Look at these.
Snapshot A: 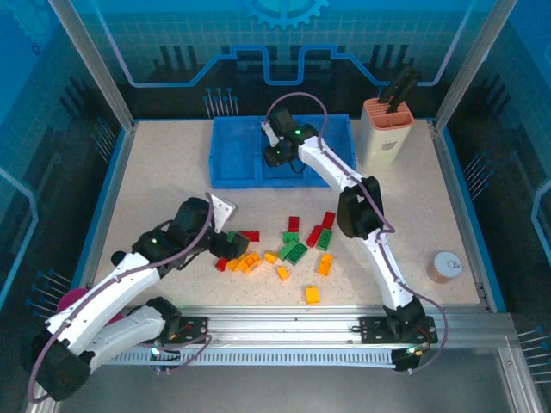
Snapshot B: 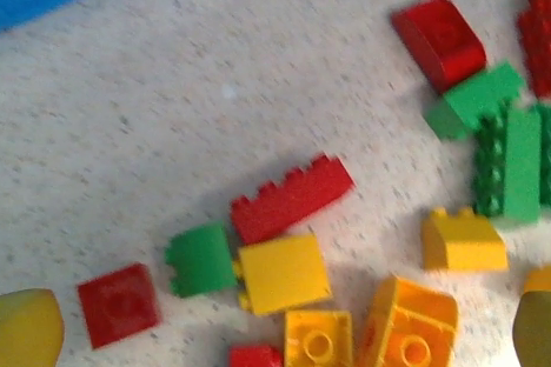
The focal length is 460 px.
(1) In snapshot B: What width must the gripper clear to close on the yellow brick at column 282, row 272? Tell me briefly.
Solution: My estimate is 3.9 cm.
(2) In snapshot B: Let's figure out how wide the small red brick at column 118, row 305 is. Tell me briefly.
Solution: I'd put it at 3.4 cm.
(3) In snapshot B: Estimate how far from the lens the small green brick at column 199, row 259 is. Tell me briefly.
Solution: It's roughly 22.1 cm from the lens.
